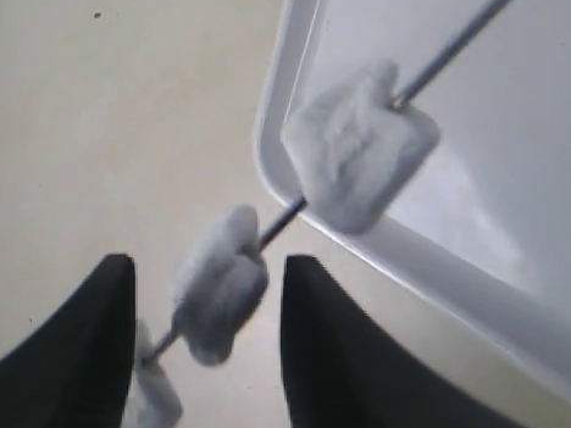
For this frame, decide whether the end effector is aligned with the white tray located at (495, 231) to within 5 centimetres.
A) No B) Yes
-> A) No
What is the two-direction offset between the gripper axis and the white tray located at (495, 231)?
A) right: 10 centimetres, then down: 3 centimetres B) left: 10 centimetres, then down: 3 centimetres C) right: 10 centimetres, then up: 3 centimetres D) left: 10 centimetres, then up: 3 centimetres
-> A) right: 10 centimetres, then down: 3 centimetres
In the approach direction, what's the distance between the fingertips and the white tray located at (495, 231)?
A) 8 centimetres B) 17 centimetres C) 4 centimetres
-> A) 8 centimetres
